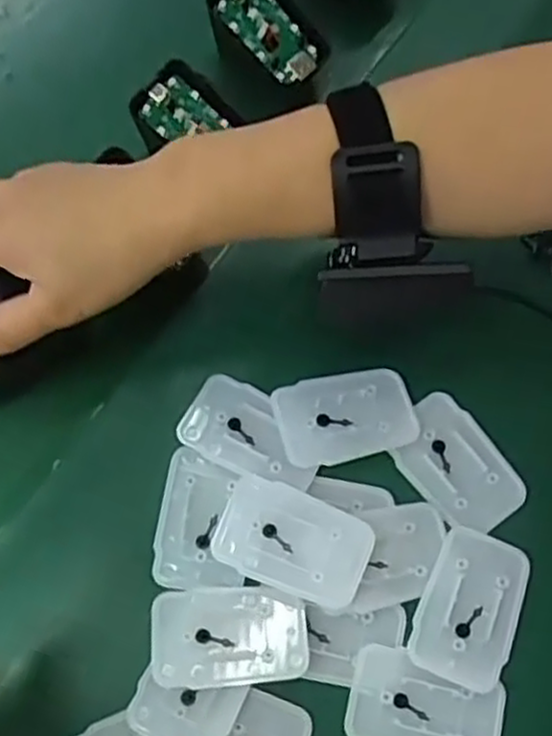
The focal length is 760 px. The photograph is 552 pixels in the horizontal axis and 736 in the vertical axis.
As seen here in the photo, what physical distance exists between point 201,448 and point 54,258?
11.3 cm

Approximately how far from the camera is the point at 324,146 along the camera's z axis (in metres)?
0.318

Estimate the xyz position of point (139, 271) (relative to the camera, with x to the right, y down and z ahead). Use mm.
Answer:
(-60, -42, 333)

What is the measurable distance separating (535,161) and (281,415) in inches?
6.22

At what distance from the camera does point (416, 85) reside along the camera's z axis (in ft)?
1.042

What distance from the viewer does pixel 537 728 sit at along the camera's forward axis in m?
0.366

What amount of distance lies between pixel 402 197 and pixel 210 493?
0.532ft

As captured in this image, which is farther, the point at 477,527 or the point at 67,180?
the point at 477,527

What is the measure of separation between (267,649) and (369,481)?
0.095 m

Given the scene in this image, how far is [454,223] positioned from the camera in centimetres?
33.7

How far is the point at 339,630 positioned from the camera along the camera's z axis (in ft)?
1.136

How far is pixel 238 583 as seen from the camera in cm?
34.9

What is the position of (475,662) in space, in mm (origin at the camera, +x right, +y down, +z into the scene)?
(91, 134, 339)

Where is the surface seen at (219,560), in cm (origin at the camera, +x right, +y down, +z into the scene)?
(-2.6, 9.0, 34.8)

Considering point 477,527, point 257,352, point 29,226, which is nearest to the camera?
point 29,226

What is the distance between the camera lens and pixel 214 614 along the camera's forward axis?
342 mm

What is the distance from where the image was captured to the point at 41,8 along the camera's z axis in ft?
1.605

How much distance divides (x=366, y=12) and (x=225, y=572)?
0.339 metres

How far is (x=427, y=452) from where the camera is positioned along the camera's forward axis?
1.240 feet

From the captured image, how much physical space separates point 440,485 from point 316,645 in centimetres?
9.8

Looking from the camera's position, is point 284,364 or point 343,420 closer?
point 343,420

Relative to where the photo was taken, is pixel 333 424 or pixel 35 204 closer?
pixel 35 204

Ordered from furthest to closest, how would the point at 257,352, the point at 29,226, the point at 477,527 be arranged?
the point at 257,352 → the point at 477,527 → the point at 29,226
